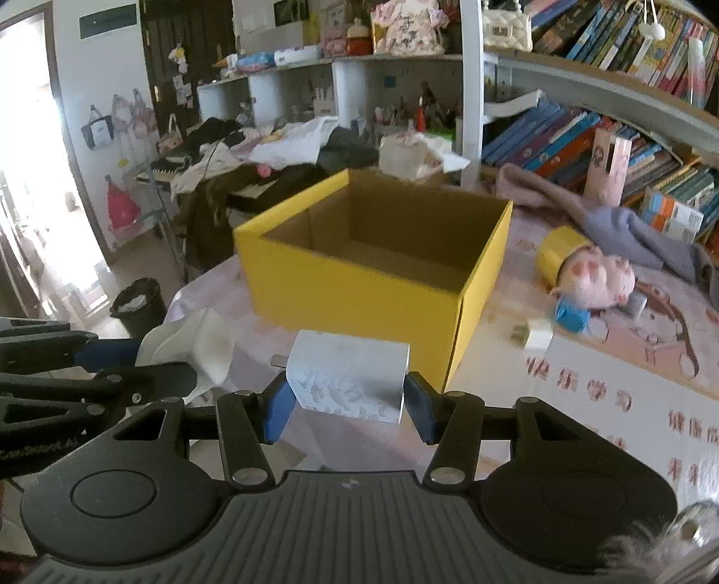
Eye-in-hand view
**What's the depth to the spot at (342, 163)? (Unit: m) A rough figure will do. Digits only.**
0.77

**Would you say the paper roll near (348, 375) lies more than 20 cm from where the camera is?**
no

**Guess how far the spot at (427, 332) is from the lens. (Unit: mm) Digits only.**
259

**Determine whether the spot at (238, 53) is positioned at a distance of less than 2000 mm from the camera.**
yes

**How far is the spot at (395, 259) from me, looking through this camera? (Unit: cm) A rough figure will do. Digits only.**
48

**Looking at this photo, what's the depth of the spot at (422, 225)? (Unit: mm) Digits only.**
447

